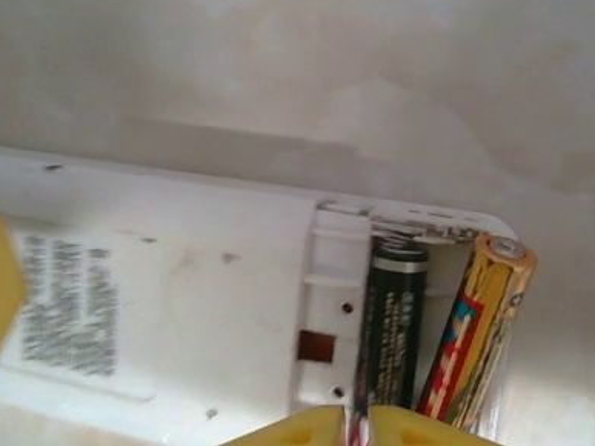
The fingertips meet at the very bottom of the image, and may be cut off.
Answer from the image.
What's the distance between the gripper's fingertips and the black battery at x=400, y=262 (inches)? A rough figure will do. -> 1 inch
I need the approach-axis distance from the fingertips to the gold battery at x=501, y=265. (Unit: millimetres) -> 13 millimetres
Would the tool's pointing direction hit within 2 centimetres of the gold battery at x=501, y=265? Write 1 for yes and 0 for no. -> 0
